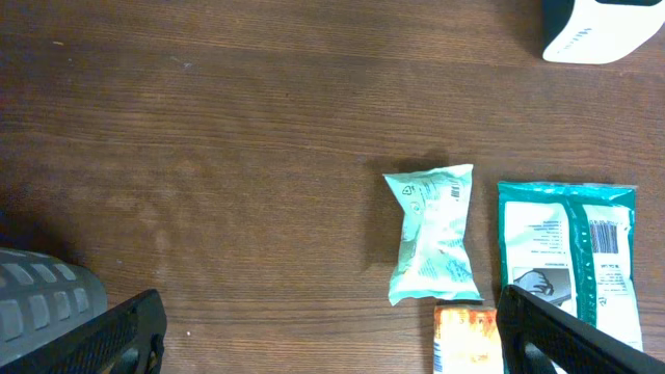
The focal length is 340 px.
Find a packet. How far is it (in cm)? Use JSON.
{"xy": [432, 192], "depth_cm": 29.4}
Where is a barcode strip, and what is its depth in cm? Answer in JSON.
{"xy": [604, 229], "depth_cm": 32.3}
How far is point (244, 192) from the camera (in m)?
0.323
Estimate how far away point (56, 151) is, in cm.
31.7
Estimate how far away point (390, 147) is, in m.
0.339
